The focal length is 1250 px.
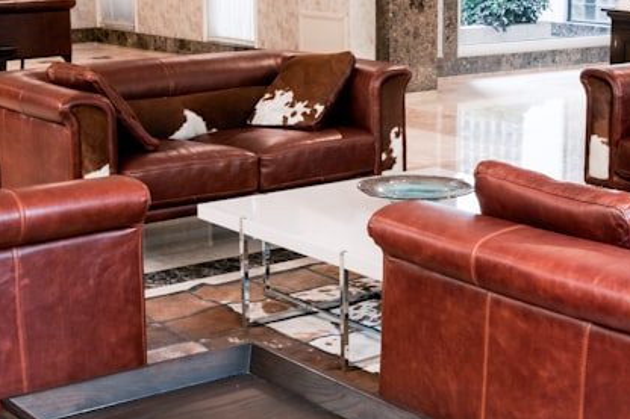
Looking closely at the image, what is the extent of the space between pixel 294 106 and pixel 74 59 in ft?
24.1

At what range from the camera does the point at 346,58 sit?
6002mm

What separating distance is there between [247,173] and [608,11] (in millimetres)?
5081

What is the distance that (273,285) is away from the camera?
496cm

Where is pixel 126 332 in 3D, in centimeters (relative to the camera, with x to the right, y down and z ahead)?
(-51, 33, 341)

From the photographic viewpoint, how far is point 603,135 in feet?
19.3

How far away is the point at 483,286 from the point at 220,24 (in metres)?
10.3

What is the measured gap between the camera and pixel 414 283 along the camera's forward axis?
9.80ft

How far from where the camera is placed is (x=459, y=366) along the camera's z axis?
2872 millimetres

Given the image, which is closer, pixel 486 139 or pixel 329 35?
pixel 486 139

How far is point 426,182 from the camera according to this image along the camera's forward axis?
189 inches

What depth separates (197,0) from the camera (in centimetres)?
1286

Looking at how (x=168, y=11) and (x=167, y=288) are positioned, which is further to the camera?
(x=168, y=11)

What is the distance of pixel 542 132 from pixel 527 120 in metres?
0.54

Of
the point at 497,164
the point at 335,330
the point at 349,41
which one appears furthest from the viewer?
the point at 349,41

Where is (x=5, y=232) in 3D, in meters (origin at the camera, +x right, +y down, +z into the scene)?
(-0.75, 0.06, 3.11)

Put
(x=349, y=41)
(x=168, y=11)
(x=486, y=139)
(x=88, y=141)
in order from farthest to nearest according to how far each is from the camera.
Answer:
(x=168, y=11), (x=349, y=41), (x=486, y=139), (x=88, y=141)

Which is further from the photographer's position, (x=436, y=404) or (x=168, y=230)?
(x=168, y=230)

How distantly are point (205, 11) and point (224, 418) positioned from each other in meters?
10.4

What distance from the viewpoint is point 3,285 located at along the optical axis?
3.16 m

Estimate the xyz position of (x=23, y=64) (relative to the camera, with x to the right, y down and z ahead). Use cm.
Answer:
(-279, -140, 1221)

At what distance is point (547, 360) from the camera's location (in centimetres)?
261

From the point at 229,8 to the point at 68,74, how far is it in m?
7.29
